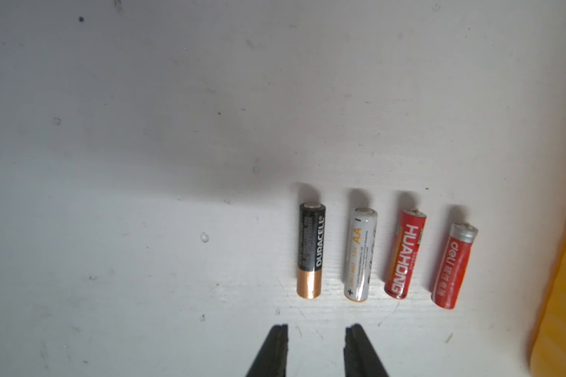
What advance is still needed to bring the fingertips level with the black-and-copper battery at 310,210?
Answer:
4.6 centimeters or so.
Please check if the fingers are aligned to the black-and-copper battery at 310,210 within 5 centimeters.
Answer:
Yes
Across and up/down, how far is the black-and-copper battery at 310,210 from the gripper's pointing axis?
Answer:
You'd move 0.4 centimeters to the left and 2.4 centimeters up.
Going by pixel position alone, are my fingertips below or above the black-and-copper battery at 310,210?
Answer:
The fingertips appear below the black-and-copper battery at 310,210 in the picture.
